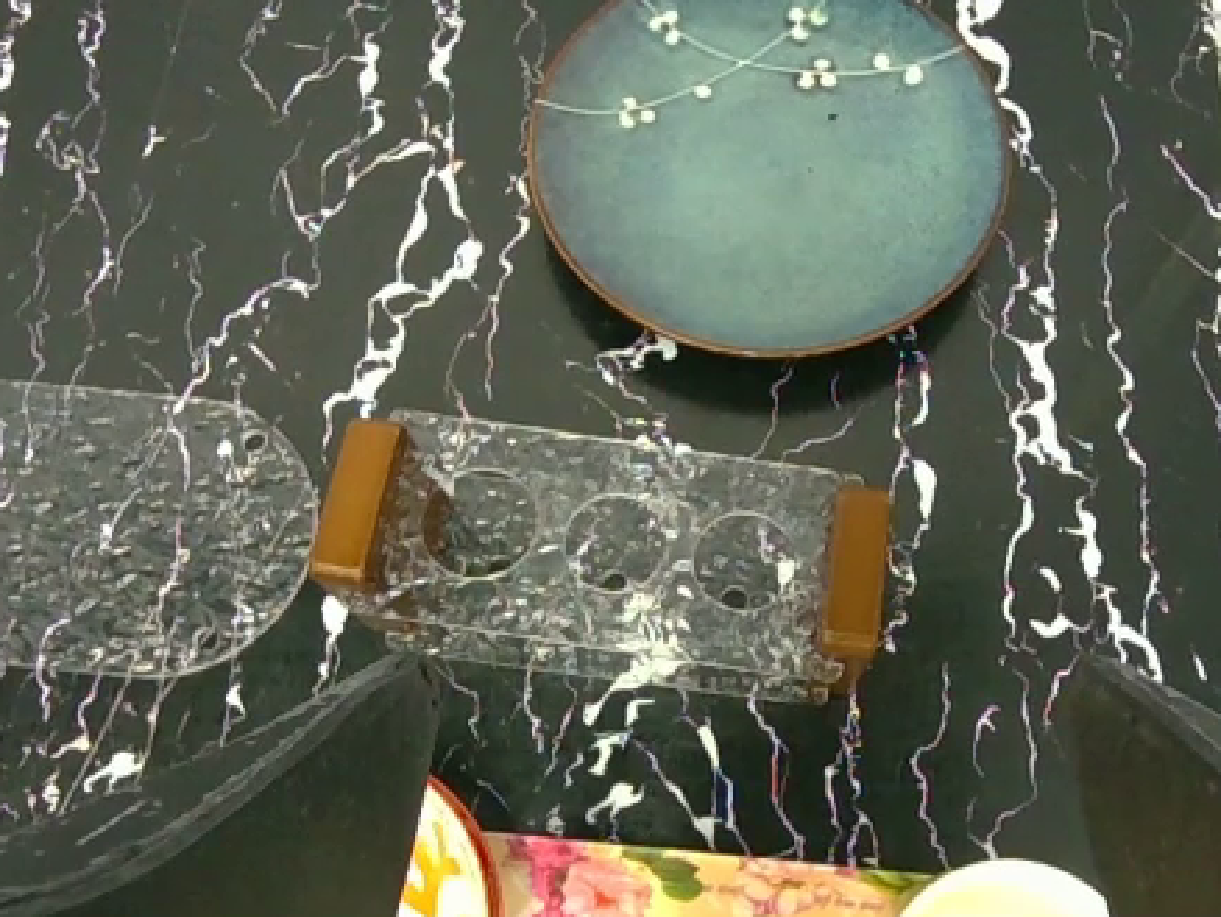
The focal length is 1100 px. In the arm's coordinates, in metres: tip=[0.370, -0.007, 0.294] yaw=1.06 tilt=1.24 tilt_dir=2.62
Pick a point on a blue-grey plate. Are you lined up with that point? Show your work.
Blue-grey plate: at (770, 146)
Going straight down, the gripper lands at: (738, 864)
Error right in the picture ≈ 0.014 m
Error up in the picture ≈ 0.317 m
Picture right, in the arm's axes = (cos(yaw), sin(yaw)) = (cos(1.06), sin(1.06)) = (0.489, 0.872)
Picture up, in the arm's axes = (-sin(yaw), cos(yaw)) = (-0.872, 0.489)
Move = error right × picture right + error up × picture up = 0.014 × (0.489, 0.872) + 0.317 × (-0.872, 0.489) = (-0.270, 0.167) m
New position = tip + move = (0.370, -0.007) + (-0.270, 0.167) = (0.100, 0.160) m
Distance to move = √((-0.270)² + 0.167²) = 0.317 m
Lined up (within 0.02 m)? 0.317 ≥ 0.02, so no
